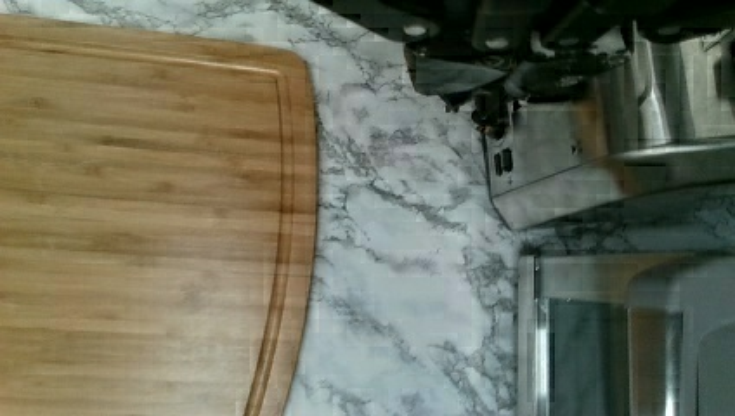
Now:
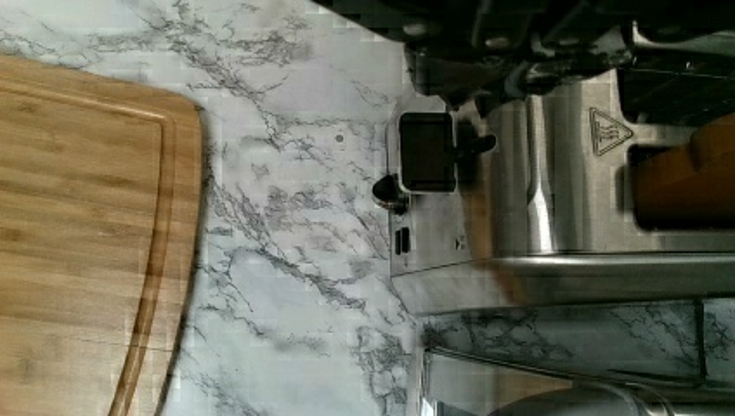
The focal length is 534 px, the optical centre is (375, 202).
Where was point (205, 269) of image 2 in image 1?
[325, 206]
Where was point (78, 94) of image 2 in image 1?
[200, 59]
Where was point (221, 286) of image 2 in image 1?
[340, 220]
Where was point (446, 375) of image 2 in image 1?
[557, 274]
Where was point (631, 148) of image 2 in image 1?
[730, 44]
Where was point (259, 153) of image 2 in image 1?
[358, 97]
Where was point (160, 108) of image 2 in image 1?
[271, 64]
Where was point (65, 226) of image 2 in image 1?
[206, 175]
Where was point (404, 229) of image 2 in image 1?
[505, 150]
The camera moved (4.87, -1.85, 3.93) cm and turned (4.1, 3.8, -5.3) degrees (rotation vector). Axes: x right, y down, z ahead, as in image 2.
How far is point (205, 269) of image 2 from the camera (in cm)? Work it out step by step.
In image 1: (325, 206)
Lens distortion: small
With the camera's turn undone = (325, 206) rotated by (-4.1, -3.8, 5.3) degrees = (287, 238)
Disparity in x = 287 - 205 = 82 px
Pixels from centre = 287 - 375 = -88 px
Depth = (focal length * move right - pixels from centre * move ahead) / disparity = (534 * 4.87 - (-88) * 3.93) / 82 = (2600.58 - (-345.84)) / 82 = 2946.42 / 82 = 35.9 cm
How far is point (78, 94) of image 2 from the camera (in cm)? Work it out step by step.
In image 1: (200, 59)
Lens distortion: small
With the camera's turn undone = (200, 59) rotated by (-4.1, -3.8, 5.3) degrees = (176, 79)
Disparity in x = 176 - 78 = 98 px
Pixels from centre = 176 - 375 = -199 px
Depth = (focal length * move right - pixels from centre * move ahead) / disparity = (534 * 4.87 - (-199) * 3.93) / 98 = (2600.58 - (-782.07)) / 98 = 3382.65 / 98 = 34.5 cm
